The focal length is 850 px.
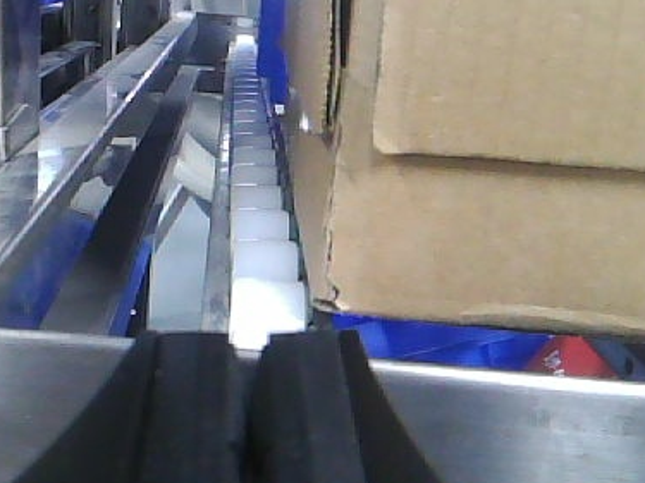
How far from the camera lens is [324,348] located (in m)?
0.100

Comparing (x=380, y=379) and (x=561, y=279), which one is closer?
(x=380, y=379)

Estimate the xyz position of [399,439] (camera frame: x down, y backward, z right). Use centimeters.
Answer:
(1.9, -8.8, 0.7)

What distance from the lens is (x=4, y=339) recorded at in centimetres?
15.2

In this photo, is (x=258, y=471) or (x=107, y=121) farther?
(x=107, y=121)

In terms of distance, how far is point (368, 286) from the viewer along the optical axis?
0.232m

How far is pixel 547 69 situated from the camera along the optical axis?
0.699ft

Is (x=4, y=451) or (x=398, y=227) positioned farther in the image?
(x=398, y=227)

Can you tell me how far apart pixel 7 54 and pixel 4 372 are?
134mm

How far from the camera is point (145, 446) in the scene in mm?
80

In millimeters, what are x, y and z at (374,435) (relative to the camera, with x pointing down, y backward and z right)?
(19, -88, 5)

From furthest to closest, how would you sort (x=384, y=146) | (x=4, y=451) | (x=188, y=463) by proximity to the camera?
(x=384, y=146)
(x=4, y=451)
(x=188, y=463)

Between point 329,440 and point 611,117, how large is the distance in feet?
0.527

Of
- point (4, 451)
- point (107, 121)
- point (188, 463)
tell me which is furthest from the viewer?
point (107, 121)

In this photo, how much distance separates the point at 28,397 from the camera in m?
0.153

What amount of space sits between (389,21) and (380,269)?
66 mm

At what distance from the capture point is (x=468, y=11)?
0.204m

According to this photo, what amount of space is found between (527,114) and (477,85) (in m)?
0.015

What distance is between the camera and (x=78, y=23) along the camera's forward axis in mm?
821

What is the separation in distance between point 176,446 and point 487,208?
0.161 m

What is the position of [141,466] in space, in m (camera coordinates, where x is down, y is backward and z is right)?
(0.020, -0.077, -0.016)

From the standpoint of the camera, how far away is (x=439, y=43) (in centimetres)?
20.7

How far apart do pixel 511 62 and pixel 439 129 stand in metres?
0.024
